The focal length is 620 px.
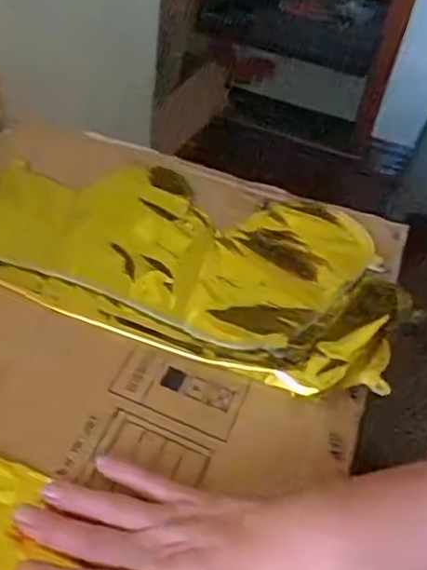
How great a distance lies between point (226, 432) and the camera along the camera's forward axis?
0.430 m

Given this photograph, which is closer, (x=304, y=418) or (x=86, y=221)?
(x=304, y=418)

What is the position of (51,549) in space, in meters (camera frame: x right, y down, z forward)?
(-0.092, 0.149, 0.349)

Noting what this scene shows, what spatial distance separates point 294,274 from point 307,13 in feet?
0.744

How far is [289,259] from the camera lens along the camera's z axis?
1.886 ft

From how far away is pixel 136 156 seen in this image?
26.91 inches

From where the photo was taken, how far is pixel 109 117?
0.635 meters

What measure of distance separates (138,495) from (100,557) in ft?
0.142

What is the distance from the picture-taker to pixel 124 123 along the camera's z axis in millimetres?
641

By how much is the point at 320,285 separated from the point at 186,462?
0.748 feet

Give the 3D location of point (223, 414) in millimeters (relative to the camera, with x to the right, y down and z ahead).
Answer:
(6, 91, 441)

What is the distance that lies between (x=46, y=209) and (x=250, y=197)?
21.5cm

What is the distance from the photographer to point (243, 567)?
32.3 centimetres

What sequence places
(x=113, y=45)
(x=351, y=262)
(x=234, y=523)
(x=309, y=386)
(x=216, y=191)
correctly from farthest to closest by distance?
(x=216, y=191) > (x=351, y=262) > (x=113, y=45) > (x=309, y=386) > (x=234, y=523)

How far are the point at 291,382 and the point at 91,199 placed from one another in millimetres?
258

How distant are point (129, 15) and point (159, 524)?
1.207ft

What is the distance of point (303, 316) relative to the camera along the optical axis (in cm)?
52.2

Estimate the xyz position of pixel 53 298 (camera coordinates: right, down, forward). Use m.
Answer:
(-0.129, 0.011, 0.491)

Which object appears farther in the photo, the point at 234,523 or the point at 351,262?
the point at 351,262

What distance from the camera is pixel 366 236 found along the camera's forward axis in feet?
2.010

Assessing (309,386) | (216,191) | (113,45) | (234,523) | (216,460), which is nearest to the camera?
(234,523)

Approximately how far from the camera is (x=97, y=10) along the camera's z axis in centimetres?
47.2
